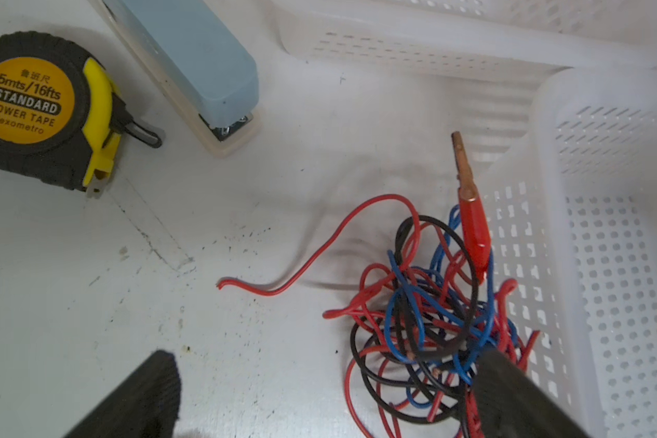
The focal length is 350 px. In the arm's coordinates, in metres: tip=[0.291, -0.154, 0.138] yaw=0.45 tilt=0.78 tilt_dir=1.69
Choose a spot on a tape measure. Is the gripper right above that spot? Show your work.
Tape measure: at (40, 120)
Where the gripper would land: (260, 319)
Offset right in the image ≈ -0.116 m
Offset up in the image ≈ 0.094 m
Image right, in the arm's axes = (cos(yaw), sin(yaw)) = (cos(0.45), sin(0.45)) = (0.900, 0.435)
Image up, in the arm's axes = (-sin(yaw), cos(yaw)) = (-0.435, 0.900)
Move = offset right × image right + offset up × image up = -0.116 × (0.900, 0.435) + 0.094 × (-0.435, 0.900) = (-0.145, 0.034) m
Target = tip + move = (0.291, -0.154) + (-0.145, 0.034) = (0.146, -0.120) m
Length of the move = √((-0.145)² + 0.034²) = 0.149 m
Lined up (within 0.02 m)? 0.149 ≥ 0.02, so no
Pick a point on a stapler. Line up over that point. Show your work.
Stapler: at (202, 68)
Where the gripper would land: (260, 319)
Offset right in the image ≈ -0.042 m
Offset up in the image ≈ 0.116 m
Image right, in the arm's axes = (cos(yaw), sin(yaw)) = (cos(0.45), sin(0.45)) = (0.900, 0.435)
Image up, in the arm's axes = (-sin(yaw), cos(yaw)) = (-0.435, 0.900)
Move = offset right × image right + offset up × image up = -0.042 × (0.900, 0.435) + 0.116 × (-0.435, 0.900) = (-0.088, 0.086) m
Target = tip + move = (0.291, -0.154) + (-0.088, 0.086) = (0.203, -0.068) m
Length of the move = √((-0.088)² + 0.086²) = 0.123 m
Already lined up (within 0.02 m)? 0.123 ≥ 0.02, so no
